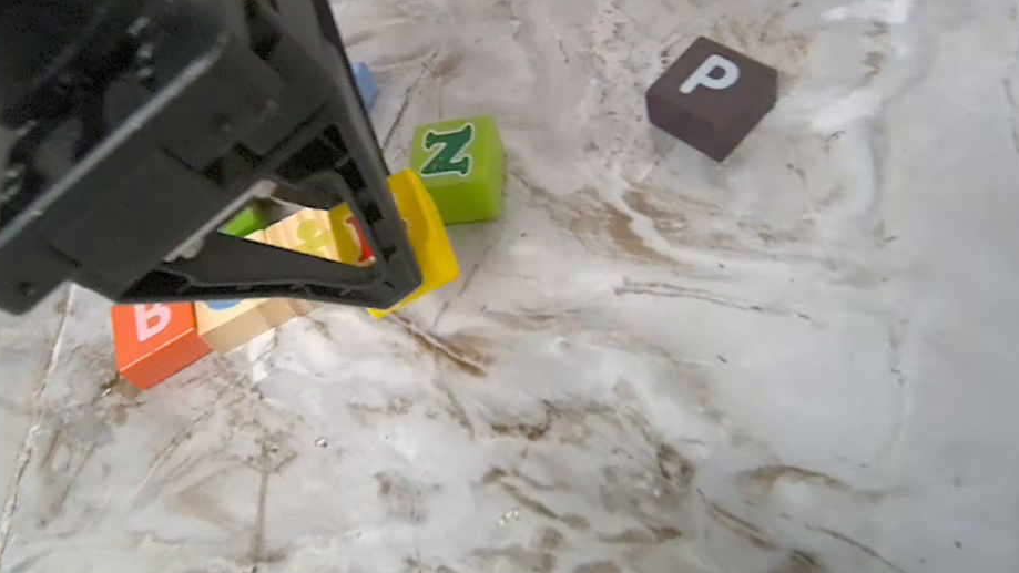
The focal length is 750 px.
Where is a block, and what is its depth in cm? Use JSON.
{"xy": [716, 91], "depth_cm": 23.5}
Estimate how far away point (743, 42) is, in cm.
26.1
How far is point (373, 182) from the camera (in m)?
0.163
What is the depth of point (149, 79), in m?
0.116
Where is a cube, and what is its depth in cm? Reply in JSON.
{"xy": [154, 327], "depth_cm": 25.3}
